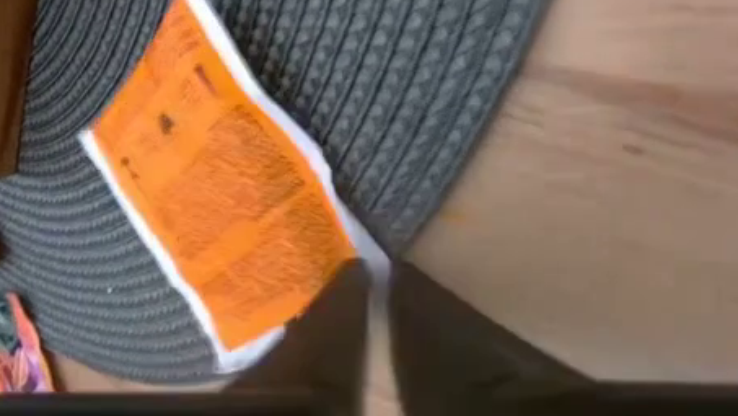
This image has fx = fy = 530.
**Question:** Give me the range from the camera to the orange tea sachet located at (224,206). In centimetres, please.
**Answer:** 11.9 cm

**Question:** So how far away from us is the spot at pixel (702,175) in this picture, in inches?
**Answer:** 3.1 in

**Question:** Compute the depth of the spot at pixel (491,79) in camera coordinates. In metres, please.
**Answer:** 0.087 m

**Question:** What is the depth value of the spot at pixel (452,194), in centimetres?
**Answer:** 9.9 cm

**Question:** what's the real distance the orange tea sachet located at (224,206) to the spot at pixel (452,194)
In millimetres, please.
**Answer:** 53 mm

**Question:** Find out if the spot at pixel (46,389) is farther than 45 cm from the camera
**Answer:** nope

